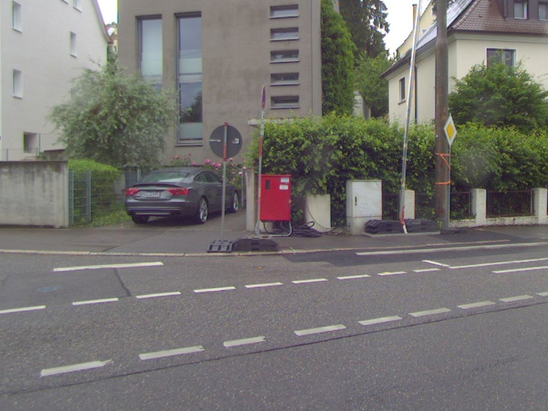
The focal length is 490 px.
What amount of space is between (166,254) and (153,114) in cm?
772

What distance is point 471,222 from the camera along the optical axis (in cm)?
1303

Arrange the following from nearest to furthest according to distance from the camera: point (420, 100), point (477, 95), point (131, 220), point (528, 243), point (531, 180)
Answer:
point (528, 243) → point (131, 220) → point (531, 180) → point (477, 95) → point (420, 100)

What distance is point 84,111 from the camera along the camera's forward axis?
15287 millimetres

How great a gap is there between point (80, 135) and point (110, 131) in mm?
822

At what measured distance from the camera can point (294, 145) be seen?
1135 cm

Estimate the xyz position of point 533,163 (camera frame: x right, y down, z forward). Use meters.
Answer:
(7.52, -1.15, 13.63)

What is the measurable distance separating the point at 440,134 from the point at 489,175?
236 cm

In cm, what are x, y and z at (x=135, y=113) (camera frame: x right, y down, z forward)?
(-410, -268, 1514)

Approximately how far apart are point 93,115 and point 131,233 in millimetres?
6003

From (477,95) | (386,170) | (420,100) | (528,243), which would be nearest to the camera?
(528,243)

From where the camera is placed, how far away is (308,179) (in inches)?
447

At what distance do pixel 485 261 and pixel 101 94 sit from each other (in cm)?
1144

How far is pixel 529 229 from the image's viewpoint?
1178 centimetres

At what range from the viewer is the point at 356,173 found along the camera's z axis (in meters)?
11.6

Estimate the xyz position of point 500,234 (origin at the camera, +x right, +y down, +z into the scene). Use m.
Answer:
(5.24, 0.66, 11.04)

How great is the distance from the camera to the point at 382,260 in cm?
827

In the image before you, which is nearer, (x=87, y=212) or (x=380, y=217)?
(x=380, y=217)

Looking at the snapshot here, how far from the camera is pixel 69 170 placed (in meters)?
12.9

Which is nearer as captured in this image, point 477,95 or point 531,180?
point 531,180

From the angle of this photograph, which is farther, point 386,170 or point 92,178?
point 92,178

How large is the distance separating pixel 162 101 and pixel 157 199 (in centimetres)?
536

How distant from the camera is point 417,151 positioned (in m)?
12.3
